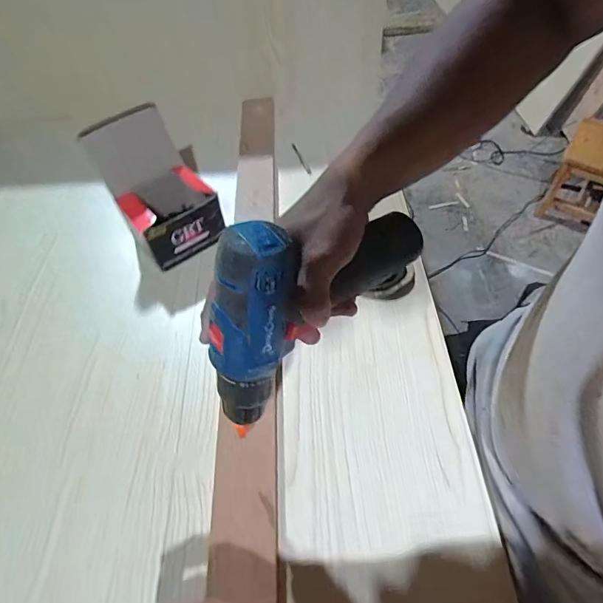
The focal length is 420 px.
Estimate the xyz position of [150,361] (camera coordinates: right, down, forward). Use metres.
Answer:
(-0.188, 0.075, 0.525)

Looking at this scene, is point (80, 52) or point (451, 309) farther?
point (451, 309)

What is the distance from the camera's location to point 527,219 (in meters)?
1.755

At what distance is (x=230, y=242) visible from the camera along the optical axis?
25.1 cm

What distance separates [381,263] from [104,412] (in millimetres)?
374

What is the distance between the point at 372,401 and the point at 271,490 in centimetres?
15.4

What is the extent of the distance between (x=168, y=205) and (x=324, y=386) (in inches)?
14.82

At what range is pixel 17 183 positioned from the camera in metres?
0.762

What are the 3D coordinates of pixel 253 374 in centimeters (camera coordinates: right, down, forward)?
(-3.5, 5.3, 30.6)

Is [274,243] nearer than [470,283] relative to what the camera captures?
Yes

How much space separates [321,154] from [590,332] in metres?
1.018

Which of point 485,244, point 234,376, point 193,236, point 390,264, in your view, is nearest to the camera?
point 234,376

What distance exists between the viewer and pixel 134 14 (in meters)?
0.826

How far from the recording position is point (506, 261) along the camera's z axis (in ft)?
5.352

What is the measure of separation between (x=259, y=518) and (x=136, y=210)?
1.387 ft

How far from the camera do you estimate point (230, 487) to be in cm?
41.7

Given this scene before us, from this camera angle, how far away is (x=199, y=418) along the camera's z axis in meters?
0.478

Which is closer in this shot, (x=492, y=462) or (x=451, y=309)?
(x=492, y=462)

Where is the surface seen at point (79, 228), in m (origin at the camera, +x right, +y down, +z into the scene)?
(-0.343, -0.112, 0.652)

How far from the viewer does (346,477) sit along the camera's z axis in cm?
43.8

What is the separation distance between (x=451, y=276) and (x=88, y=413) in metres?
1.378

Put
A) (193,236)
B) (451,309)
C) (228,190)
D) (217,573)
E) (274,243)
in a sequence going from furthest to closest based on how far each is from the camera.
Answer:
(451,309)
(228,190)
(193,236)
(217,573)
(274,243)

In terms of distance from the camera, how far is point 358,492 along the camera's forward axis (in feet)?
1.412
